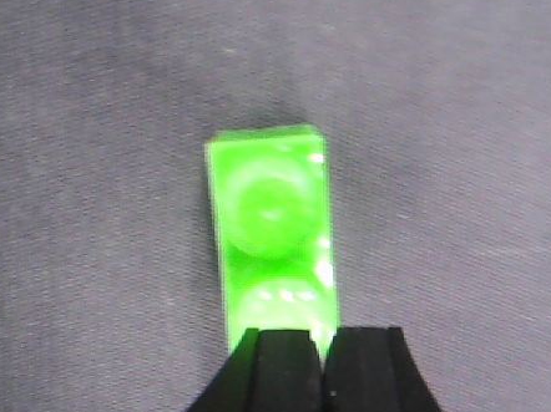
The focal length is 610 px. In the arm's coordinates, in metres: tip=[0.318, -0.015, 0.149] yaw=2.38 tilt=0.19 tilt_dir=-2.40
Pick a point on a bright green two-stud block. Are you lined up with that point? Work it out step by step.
Bright green two-stud block: pixel (271, 223)
Where the gripper would land: (301, 237)
Offset right in the picture ≈ -0.009 m
Offset up in the picture ≈ 0.014 m
Picture right, in the arm's axes = (cos(yaw), sin(yaw)) = (cos(2.38), sin(2.38)) = (-0.724, 0.690)
Picture up, in the arm's axes = (-sin(yaw), cos(yaw)) = (-0.690, -0.724)
Move = offset right × picture right + offset up × picture up = -0.009 × (-0.724, 0.690) + 0.014 × (-0.690, -0.724) = (-0.003, -0.016) m
New position = tip + move = (0.318, -0.015) + (-0.003, -0.016) = (0.315, -0.031) m
Distance to move = √((-0.003)² + (-0.016)²) = 0.016 m
Lined up (within 0.02 m)? 0.016 < 0.02, so yes
